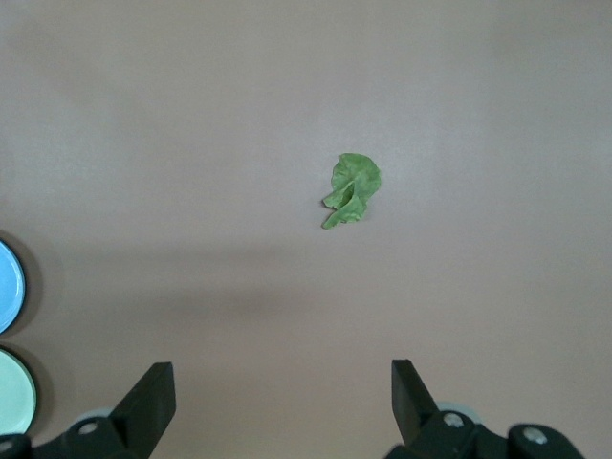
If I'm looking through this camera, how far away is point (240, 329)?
64.3 cm, roughly.
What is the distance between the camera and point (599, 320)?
64.2 cm.
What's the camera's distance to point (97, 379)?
I'd say 64.9 cm.
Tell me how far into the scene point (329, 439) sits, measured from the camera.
About 66.1 cm from the camera.
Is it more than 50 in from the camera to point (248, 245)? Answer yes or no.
No
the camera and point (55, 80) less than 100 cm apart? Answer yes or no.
Yes
